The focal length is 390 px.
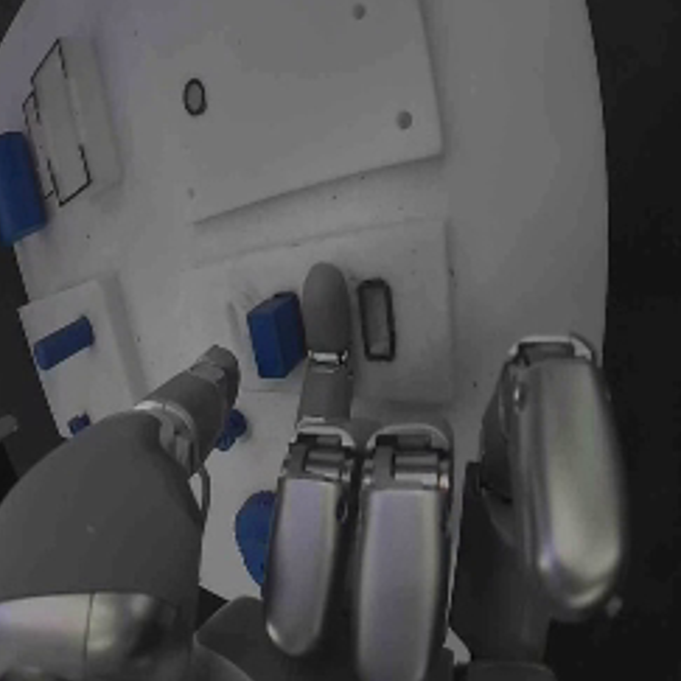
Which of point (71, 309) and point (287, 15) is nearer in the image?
point (287, 15)

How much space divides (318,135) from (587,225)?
0.279ft

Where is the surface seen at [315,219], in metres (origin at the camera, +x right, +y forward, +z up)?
(-0.009, 0.138, 0.035)

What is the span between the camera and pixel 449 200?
118 mm

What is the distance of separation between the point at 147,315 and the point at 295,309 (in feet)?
0.343

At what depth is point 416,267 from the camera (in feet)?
0.394

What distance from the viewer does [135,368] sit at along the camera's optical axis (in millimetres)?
206

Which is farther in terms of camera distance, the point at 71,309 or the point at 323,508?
the point at 71,309

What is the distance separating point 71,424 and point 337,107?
25.2cm

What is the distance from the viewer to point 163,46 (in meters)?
0.128

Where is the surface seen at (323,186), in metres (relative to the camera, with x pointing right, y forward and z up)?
(-0.005, 0.132, 0.044)

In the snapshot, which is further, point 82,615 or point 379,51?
point 379,51

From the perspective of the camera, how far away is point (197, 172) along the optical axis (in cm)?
14.1

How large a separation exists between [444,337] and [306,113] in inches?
2.83

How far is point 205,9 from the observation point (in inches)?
4.63

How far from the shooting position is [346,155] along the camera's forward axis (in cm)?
11.7

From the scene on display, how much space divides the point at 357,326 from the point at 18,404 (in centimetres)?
47.1

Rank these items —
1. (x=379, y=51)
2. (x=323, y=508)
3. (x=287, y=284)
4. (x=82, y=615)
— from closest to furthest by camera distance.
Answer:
1. (x=82, y=615)
2. (x=323, y=508)
3. (x=379, y=51)
4. (x=287, y=284)

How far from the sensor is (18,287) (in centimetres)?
27.3

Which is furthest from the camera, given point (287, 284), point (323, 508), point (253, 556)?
point (253, 556)

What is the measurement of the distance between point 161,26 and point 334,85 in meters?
0.080

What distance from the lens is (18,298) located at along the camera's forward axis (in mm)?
279

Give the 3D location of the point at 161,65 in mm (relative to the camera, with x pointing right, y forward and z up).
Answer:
(-68, 132, 93)
